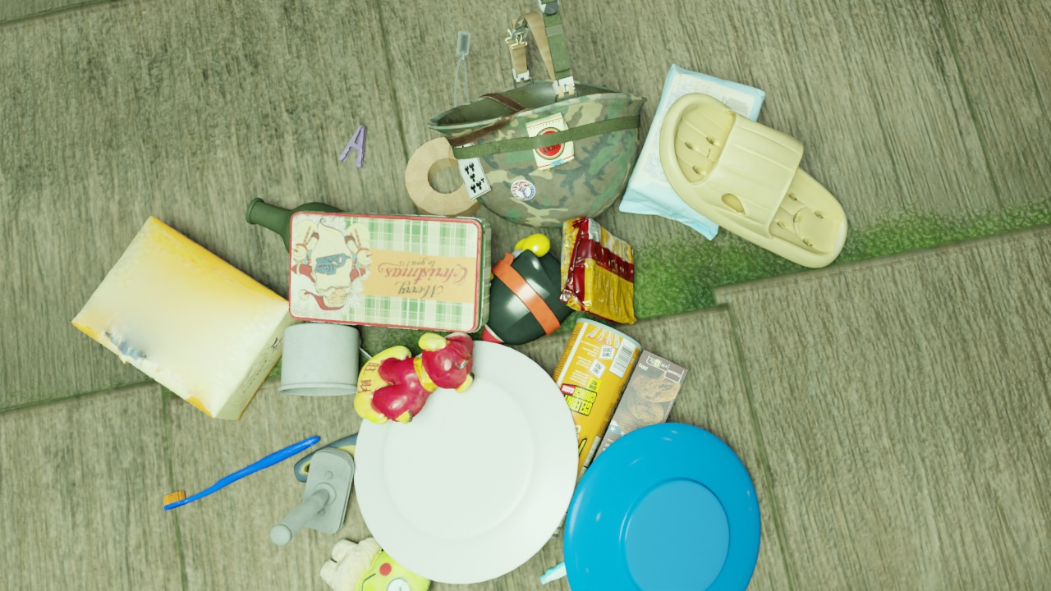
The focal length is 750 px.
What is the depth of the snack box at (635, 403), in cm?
80.3
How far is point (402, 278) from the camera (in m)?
0.735
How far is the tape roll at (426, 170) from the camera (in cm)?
86.5
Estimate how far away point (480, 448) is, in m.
0.750
